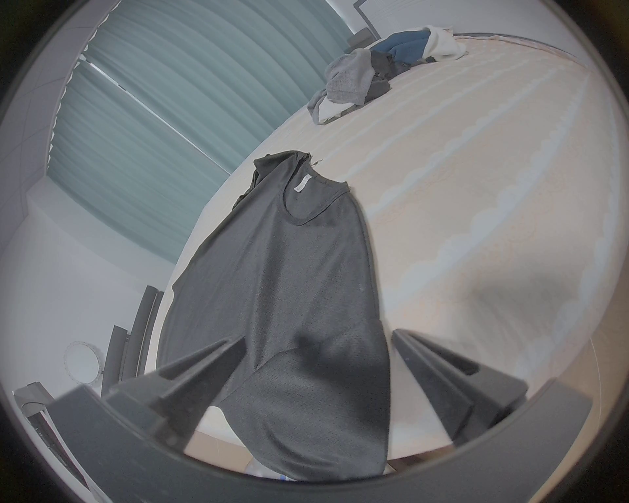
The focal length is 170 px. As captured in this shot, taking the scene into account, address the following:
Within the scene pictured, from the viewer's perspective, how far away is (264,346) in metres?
0.139

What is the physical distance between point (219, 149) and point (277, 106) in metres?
0.629

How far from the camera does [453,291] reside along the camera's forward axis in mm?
77

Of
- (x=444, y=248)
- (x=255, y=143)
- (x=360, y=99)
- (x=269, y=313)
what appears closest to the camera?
(x=444, y=248)

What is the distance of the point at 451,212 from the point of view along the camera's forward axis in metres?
0.096

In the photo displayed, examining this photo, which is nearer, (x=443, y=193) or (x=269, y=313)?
(x=443, y=193)

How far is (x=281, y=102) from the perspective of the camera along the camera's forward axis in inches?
43.55

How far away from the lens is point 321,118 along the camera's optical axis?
1.140 feet

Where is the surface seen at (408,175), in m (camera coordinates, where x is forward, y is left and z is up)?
(0.136, -0.087, 0.070)

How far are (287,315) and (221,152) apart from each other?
66.73 inches

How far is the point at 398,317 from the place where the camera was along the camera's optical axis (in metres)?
0.091

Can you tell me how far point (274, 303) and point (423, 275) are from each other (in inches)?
5.16

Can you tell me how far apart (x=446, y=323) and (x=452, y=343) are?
1.1 centimetres

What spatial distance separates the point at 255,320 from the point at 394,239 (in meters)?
0.151

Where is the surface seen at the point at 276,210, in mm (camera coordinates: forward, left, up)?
(253, 57, 64)

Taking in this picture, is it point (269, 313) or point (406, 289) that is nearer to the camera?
point (406, 289)

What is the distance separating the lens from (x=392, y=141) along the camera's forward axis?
173 mm

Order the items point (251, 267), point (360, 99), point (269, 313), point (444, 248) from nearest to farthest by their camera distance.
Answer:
point (444, 248), point (269, 313), point (251, 267), point (360, 99)

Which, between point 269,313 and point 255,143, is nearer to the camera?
point 269,313

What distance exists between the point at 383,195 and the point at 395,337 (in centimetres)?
11.8

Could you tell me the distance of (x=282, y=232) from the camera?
0.215m

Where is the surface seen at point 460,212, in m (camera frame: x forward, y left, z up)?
(0.092, -0.100, 0.027)

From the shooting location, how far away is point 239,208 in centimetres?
35.1
